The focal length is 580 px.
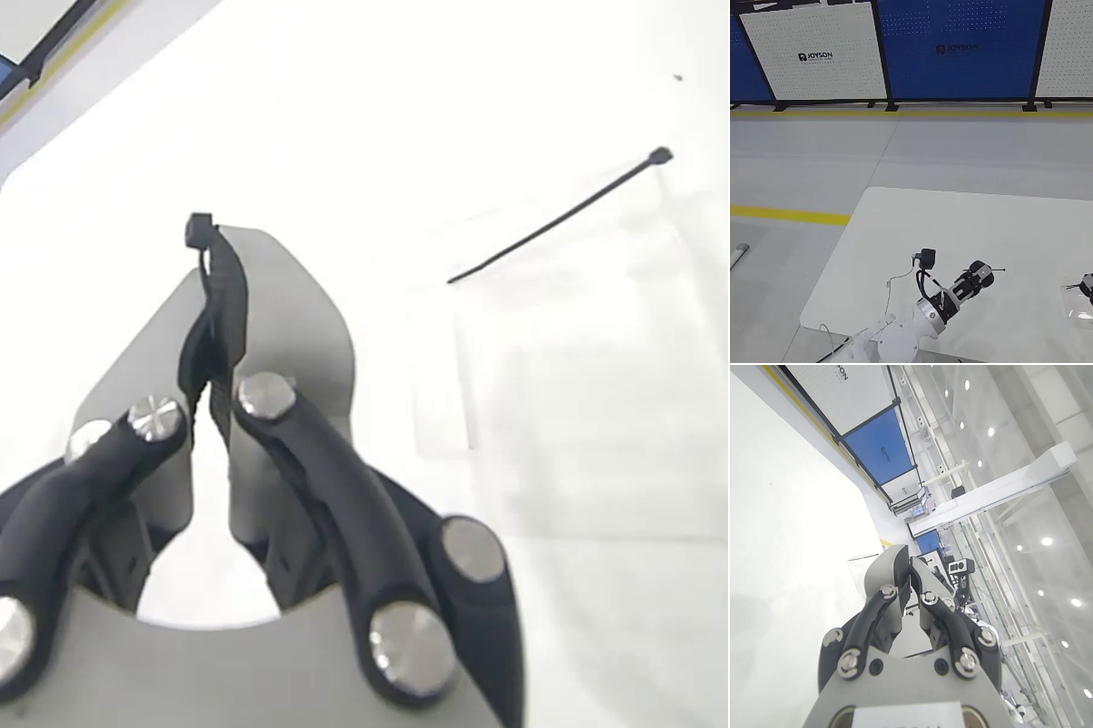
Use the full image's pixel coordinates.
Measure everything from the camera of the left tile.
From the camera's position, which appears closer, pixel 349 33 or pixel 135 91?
pixel 349 33

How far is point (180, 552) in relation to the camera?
32.1 cm

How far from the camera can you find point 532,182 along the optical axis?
265mm

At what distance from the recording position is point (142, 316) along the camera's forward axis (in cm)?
40.6

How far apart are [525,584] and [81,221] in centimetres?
49.0

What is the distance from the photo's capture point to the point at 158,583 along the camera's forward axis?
324 mm

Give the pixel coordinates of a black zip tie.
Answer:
(201, 232)

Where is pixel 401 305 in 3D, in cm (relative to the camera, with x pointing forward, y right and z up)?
(28.6, 1.7, 3.2)

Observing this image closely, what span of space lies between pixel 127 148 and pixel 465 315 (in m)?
0.40

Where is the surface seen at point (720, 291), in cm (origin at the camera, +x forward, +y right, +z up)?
(22.1, 11.7, 2.9)

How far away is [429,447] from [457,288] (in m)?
0.07

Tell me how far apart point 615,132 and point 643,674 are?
7.75 inches

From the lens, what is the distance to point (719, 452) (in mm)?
212

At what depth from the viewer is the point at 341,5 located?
36.4cm

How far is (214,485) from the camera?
12.63 inches

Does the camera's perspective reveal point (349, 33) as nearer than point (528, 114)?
No

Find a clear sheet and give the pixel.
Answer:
(598,391)

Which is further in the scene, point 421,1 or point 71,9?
point 71,9

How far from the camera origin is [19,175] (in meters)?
0.64
